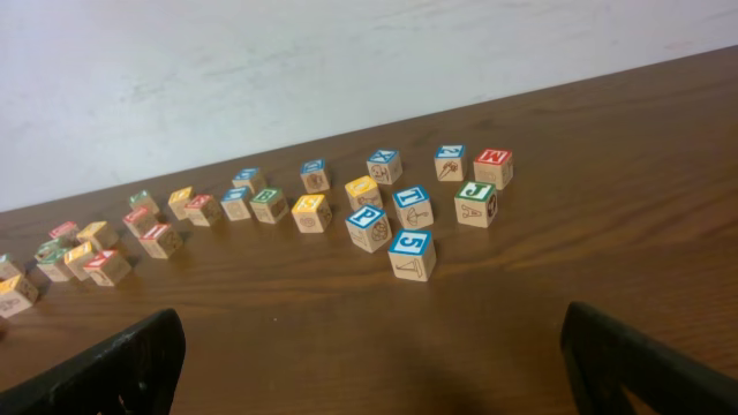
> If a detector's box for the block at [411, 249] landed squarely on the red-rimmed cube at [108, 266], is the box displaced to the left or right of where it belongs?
Left.
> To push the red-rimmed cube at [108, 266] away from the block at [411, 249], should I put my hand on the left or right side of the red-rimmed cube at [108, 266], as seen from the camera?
Right.
